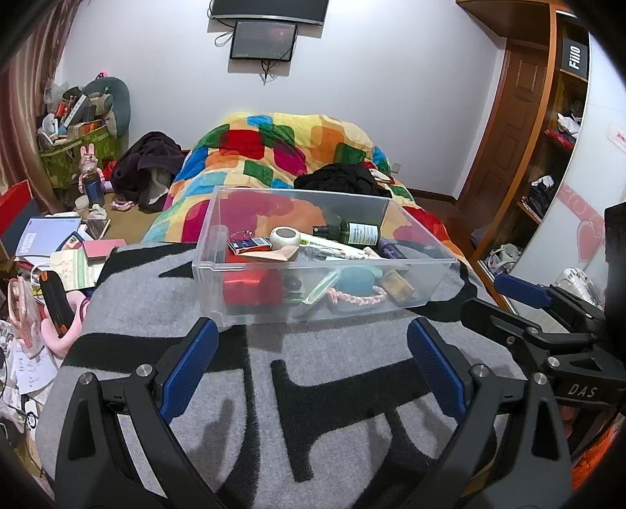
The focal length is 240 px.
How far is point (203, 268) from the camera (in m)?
0.16
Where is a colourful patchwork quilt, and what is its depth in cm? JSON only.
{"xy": [259, 150], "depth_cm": 75.1}
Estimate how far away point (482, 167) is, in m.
1.79
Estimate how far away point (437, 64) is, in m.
1.31
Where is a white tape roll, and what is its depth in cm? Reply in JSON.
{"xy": [283, 235], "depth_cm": 30.7}
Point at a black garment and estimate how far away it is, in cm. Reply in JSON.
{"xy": [155, 150], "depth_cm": 72.0}
